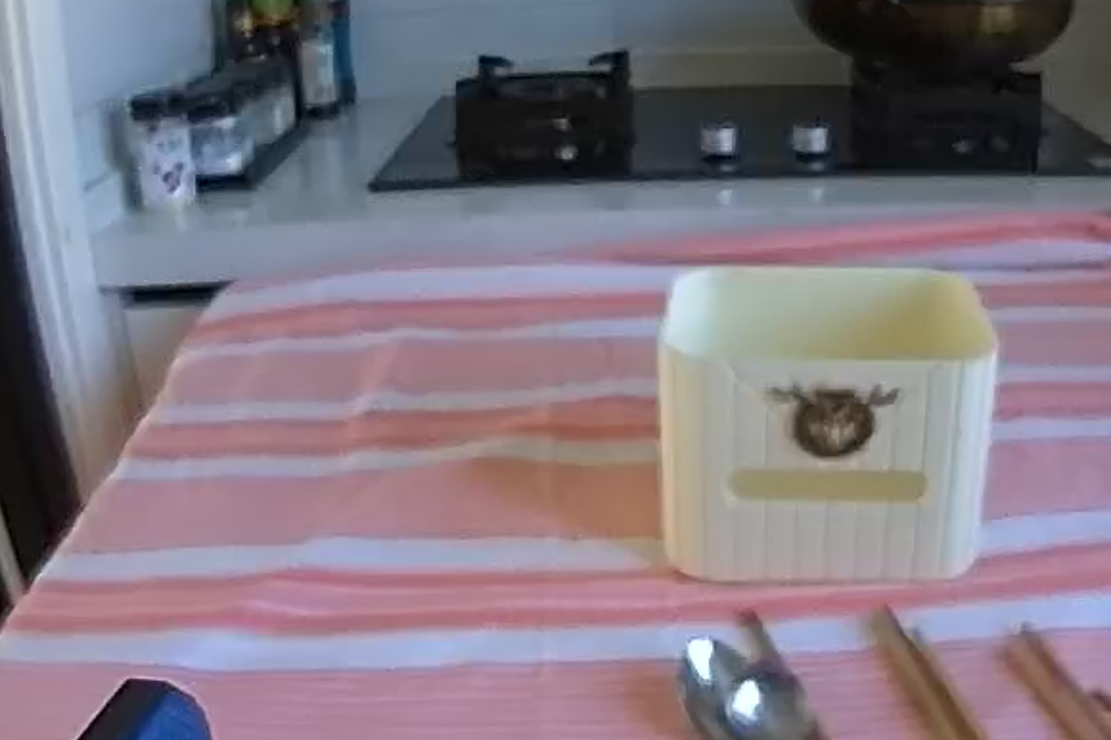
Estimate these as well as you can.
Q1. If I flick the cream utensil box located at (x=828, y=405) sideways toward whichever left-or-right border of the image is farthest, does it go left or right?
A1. left

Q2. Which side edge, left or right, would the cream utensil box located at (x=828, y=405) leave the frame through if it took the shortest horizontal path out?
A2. right

